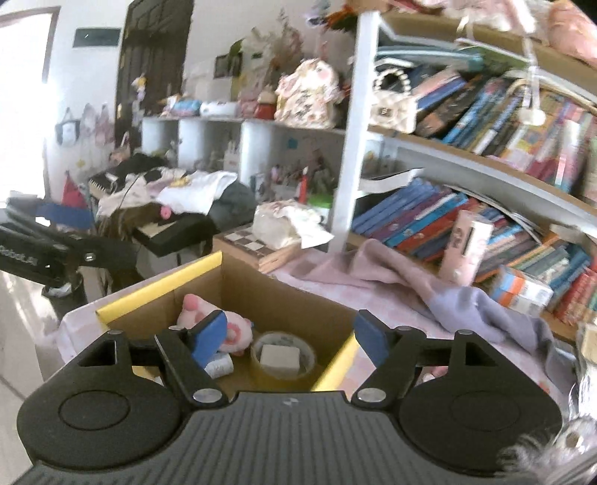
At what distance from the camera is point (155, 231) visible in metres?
0.683

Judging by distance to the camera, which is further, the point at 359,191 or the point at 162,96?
the point at 162,96

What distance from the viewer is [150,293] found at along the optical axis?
0.313m

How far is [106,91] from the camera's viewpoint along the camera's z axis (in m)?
1.779

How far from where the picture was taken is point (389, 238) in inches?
26.84

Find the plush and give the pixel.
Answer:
(231, 330)

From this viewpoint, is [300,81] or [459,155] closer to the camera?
[459,155]

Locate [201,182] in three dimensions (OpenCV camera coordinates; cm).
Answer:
(-25.7, -19.2, 76.9)

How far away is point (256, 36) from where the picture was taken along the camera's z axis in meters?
0.820

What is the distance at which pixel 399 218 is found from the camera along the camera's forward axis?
0.655 metres

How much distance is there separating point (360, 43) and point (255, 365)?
652 mm

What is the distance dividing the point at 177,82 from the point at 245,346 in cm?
159.9

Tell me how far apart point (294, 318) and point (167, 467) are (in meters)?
0.341

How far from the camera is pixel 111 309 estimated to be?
0.867 ft

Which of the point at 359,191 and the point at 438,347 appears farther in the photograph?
the point at 359,191

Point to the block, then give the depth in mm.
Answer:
[280,356], 349 mm

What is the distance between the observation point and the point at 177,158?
1.106 m

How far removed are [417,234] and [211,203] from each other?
54.7 centimetres

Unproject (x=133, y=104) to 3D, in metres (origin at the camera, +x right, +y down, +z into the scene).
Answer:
(-1.220, -1.130, 1.713)
